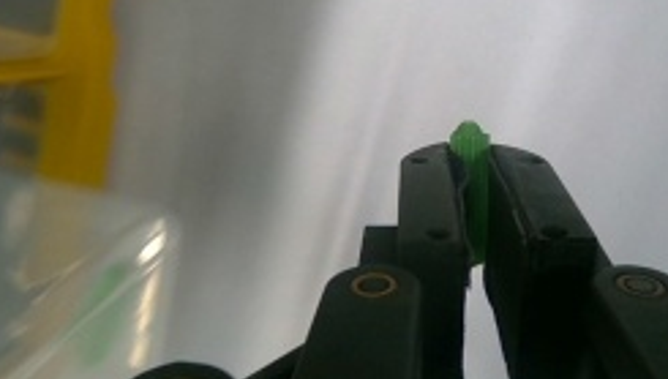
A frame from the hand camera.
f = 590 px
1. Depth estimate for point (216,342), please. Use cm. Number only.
28
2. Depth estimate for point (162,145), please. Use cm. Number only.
26
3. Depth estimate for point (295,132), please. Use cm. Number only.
25
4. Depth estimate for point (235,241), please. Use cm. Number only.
27
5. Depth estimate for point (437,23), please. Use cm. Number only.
23
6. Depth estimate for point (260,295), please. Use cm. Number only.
27
